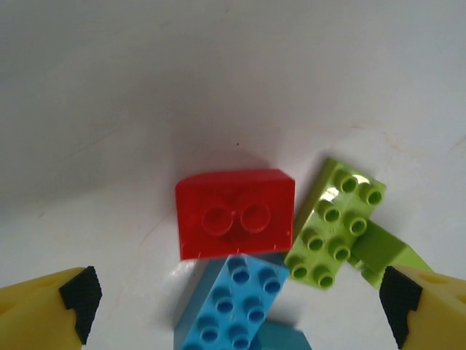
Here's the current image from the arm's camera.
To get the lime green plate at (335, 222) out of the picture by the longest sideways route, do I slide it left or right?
left
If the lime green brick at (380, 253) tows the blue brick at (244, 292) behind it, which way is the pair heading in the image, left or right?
right
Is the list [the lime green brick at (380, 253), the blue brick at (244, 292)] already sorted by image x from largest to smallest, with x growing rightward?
yes
